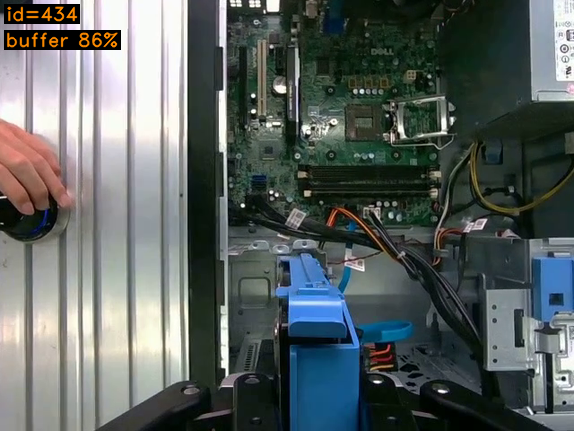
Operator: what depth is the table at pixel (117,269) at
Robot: The estimated depth of the table at pixel (117,269) from the camera is 42.0 centimetres.
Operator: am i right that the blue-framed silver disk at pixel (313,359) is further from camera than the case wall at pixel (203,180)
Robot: no
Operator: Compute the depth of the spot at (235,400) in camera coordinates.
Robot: The camera depth at the spot at (235,400) is 10.1 centimetres.
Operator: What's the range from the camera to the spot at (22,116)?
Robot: The camera depth at the spot at (22,116) is 41.8 centimetres.
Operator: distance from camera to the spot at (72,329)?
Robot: From the viewpoint of this photo, the spot at (72,329) is 41.7 centimetres away.
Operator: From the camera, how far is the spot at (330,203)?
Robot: The distance from the camera to the spot at (330,203) is 40.2 centimetres.
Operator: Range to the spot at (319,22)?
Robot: The spot at (319,22) has a depth from the camera of 40.9 centimetres.
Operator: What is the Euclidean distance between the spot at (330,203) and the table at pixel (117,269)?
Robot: Measured point to point, the spot at (330,203) and the table at pixel (117,269) are 26.3 centimetres apart.
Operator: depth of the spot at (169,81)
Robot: The spot at (169,81) lies at roughly 42.4 centimetres from the camera.
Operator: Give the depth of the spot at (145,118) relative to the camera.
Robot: The distance between the camera and the spot at (145,118) comes out to 42.3 centimetres.
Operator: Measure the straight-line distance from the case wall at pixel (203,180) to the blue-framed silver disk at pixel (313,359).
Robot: The straight-line distance between the case wall at pixel (203,180) and the blue-framed silver disk at pixel (313,359) is 16.7 centimetres.
